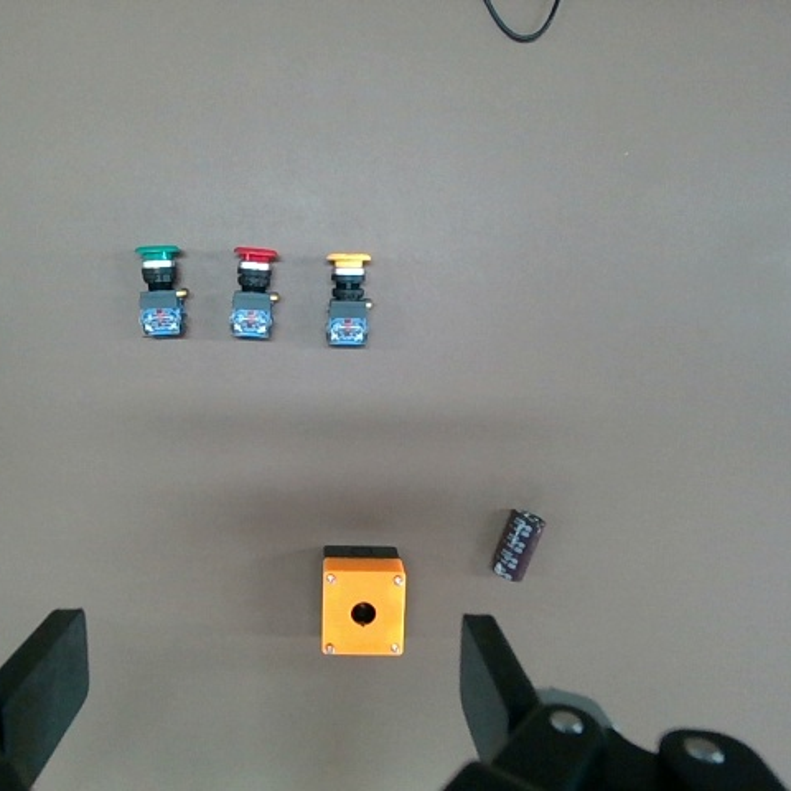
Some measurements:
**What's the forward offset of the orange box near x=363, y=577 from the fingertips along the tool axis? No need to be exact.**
38 cm

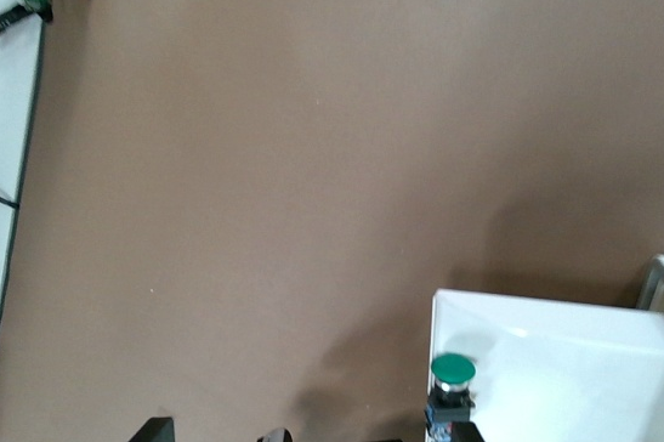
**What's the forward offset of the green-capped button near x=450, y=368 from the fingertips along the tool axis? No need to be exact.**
23 cm

